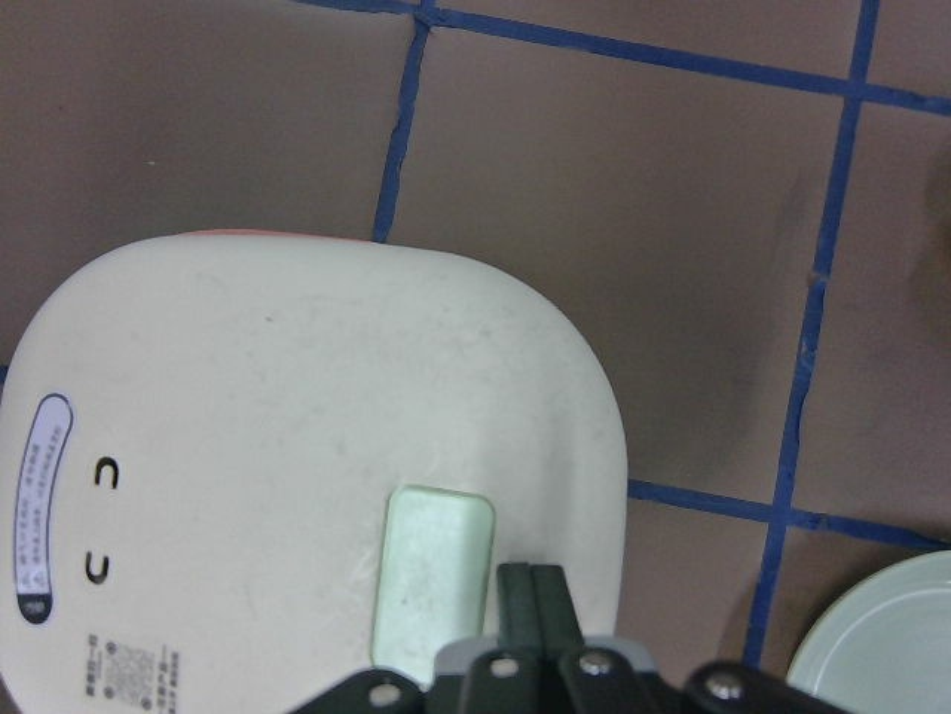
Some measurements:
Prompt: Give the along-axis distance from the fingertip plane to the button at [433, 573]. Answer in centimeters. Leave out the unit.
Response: 3.2

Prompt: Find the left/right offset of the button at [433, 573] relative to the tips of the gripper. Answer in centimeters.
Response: left 2.5

